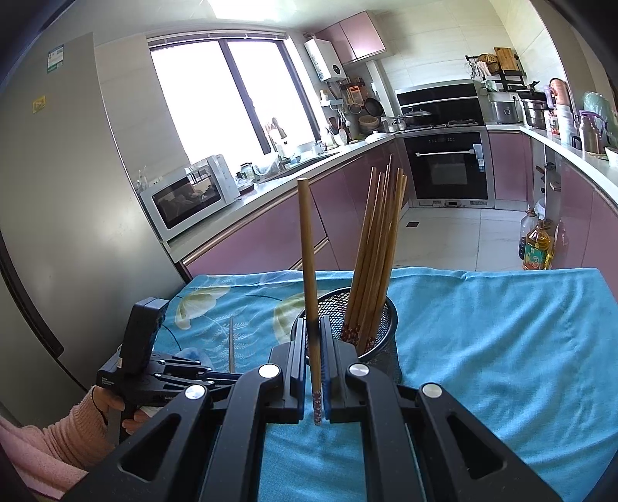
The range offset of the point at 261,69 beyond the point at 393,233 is 1383 millimetres.
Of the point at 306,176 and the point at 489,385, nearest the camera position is the point at 489,385.
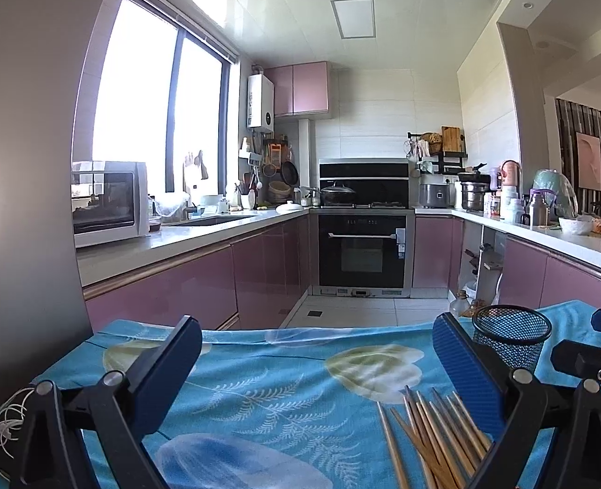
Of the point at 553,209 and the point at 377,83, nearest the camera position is the point at 553,209.
